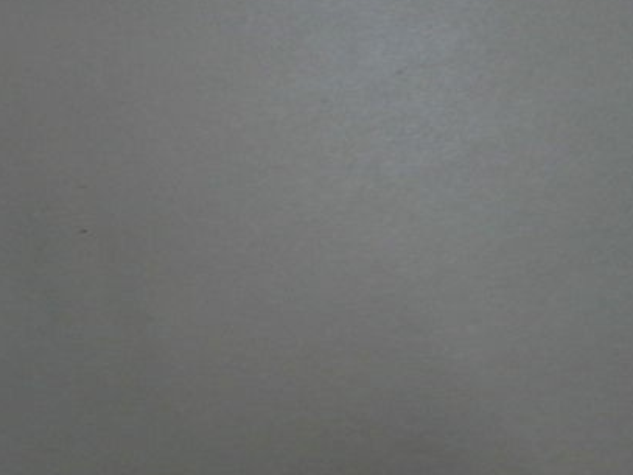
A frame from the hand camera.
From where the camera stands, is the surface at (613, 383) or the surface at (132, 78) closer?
The surface at (613, 383)
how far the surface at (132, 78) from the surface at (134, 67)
6 mm
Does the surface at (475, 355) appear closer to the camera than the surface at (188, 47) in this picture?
Yes
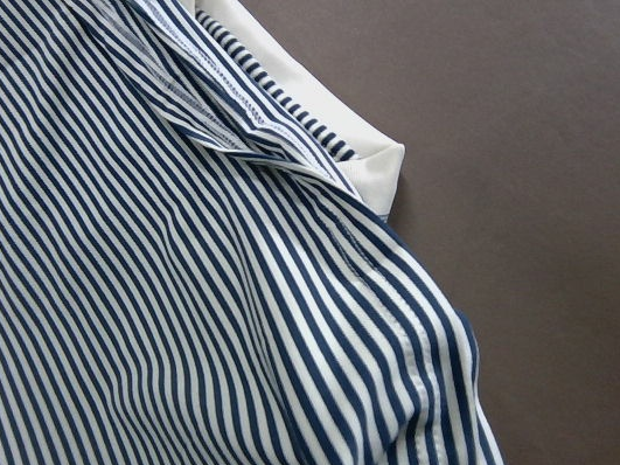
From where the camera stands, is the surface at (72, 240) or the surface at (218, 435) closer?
The surface at (218, 435)
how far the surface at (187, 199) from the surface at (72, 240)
74 mm
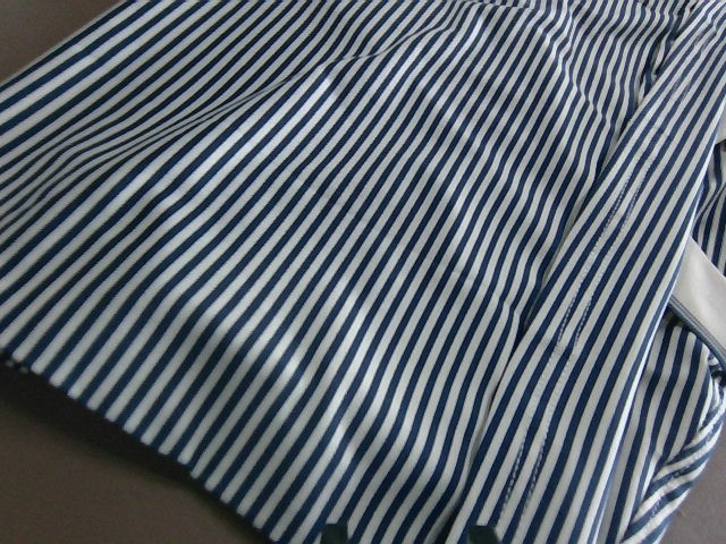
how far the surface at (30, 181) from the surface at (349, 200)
119 mm
